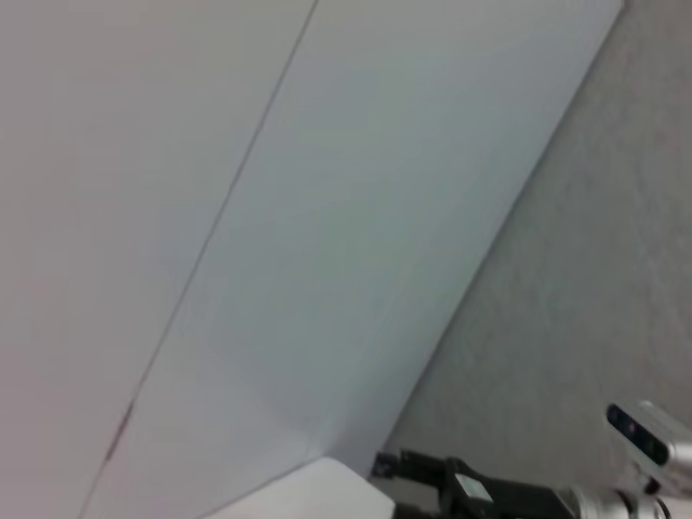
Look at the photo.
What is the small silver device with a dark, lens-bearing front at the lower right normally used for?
It looks like a camera, which is normally used to capture images of what is in front of it.

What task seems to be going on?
No clear task; nothing is being handled

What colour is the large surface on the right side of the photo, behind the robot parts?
Grey

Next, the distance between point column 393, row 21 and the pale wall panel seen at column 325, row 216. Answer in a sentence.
The straight-line distance between point column 393, row 21 and the pale wall panel seen at column 325, row 216 is 15 centimetres.

